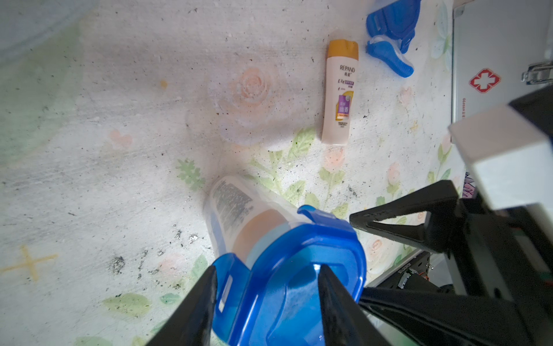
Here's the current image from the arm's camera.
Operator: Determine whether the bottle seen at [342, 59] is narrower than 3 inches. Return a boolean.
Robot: True
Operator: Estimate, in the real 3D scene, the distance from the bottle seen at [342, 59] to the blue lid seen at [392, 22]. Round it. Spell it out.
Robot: Five inches
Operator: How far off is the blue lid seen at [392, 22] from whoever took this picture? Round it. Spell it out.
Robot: Eleven inches
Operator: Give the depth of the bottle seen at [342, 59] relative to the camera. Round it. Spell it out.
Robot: Nine inches
